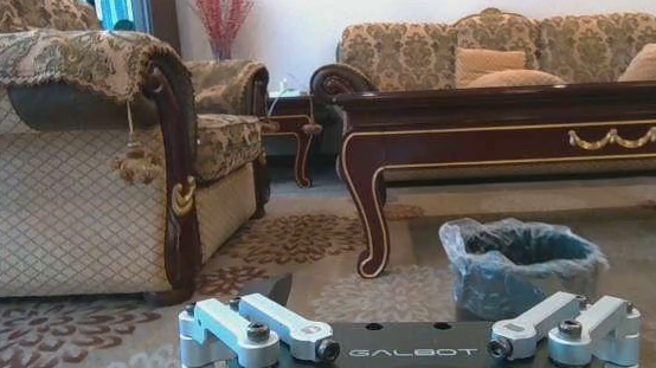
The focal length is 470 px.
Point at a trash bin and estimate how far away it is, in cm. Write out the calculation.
Pixel: (509, 263)
Opposite edges: (451, 269), (606, 269)
Apparent size = 606 - 451 = 155 px
Actual size ≈ 22.1 cm
Depth = focal length * actual size / apparent size = 470 * 22.1 / 155 = 67.0 cm
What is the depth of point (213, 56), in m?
3.116
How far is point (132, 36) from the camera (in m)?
0.969
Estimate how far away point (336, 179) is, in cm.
277.6
